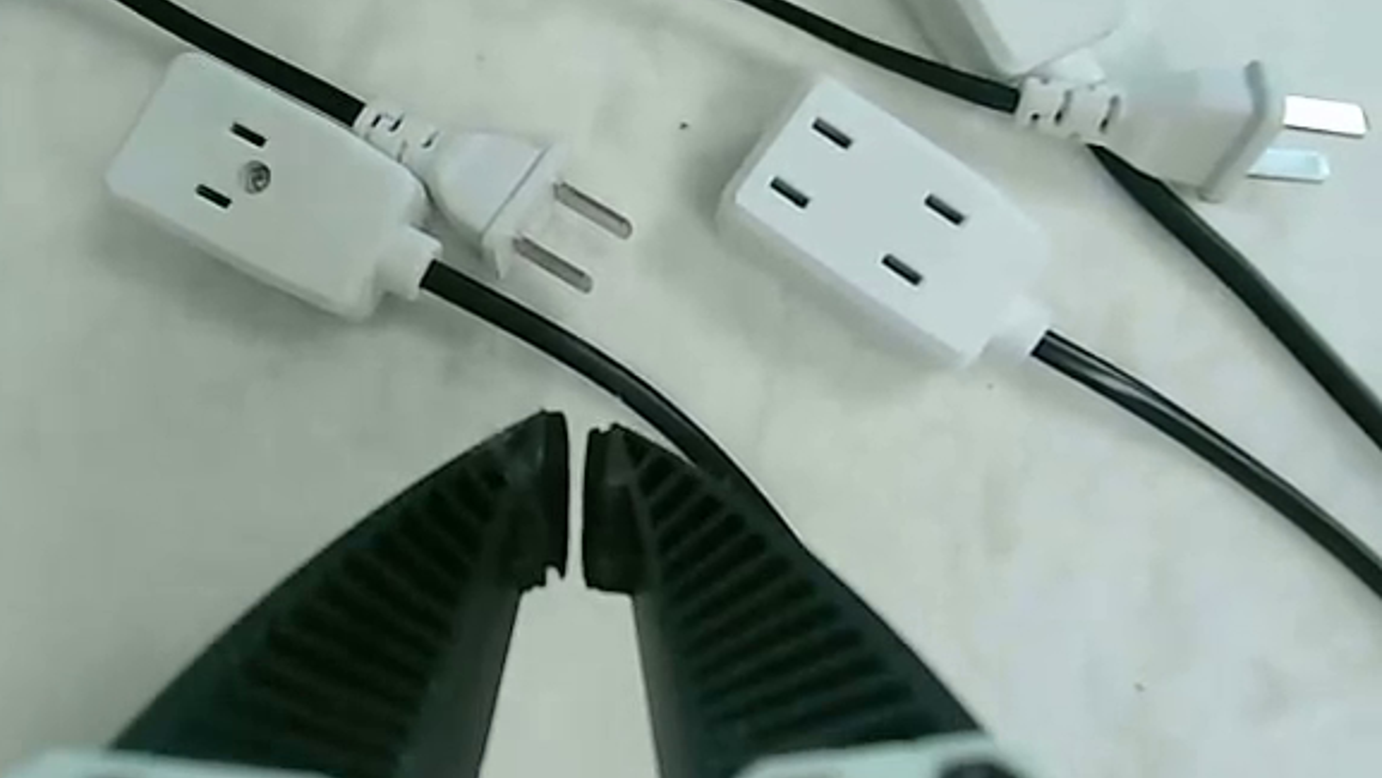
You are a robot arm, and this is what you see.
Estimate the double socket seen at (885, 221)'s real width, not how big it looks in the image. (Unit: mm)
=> 30 mm
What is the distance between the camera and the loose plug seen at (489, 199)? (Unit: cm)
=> 19.2 cm
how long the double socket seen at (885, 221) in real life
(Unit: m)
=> 0.057 m
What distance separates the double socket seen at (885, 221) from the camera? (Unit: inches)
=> 7.0 in
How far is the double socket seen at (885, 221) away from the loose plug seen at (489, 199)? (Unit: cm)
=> 6.9 cm
